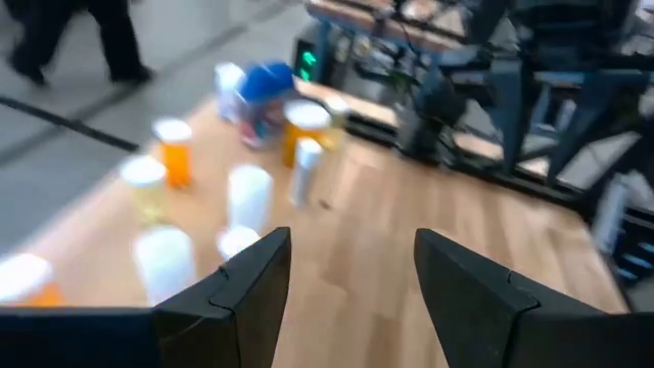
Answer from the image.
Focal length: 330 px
What is the up/down distance the TCP must travel in the tool frame to align with the white cap located at 26,270?
Answer:
Down by 4.9 centimeters.
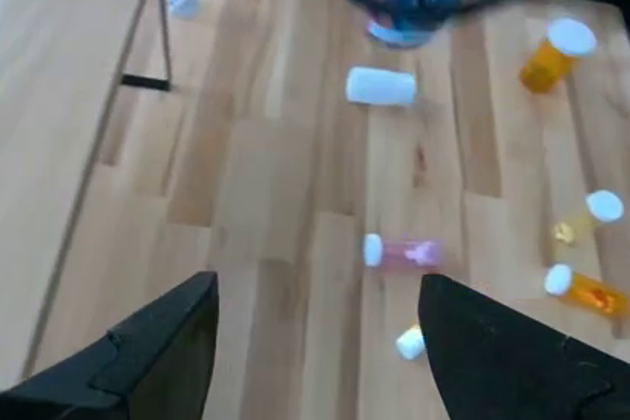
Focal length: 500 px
What is the up/down distance the TCP must travel in the tool frame to align with the white cap located at 377,86?
Answer:
Up by 0.5 centimeters.
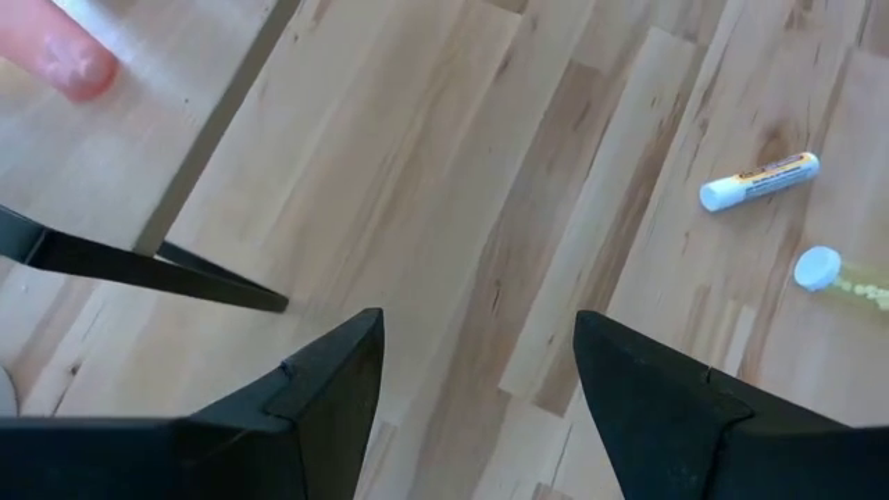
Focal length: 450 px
What is the up/down distance the TCP must travel in the tool frame to align with the pink bottle located at 47,43?
Answer:
Up by 7.0 centimeters.
